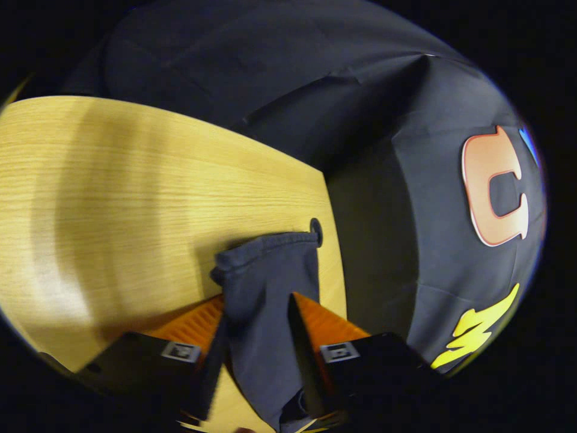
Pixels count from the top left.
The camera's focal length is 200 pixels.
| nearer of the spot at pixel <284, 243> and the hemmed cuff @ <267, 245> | hemmed cuff @ <267, 245> |
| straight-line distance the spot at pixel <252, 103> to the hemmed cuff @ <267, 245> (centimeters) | 41 |
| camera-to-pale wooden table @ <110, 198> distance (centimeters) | 8 |
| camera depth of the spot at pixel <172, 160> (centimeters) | 12 |
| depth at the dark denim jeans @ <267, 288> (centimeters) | 16 |
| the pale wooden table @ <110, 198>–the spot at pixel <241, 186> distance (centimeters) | 12 |
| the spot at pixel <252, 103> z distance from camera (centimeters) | 39 |
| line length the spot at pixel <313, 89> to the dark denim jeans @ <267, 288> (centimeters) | 47 |
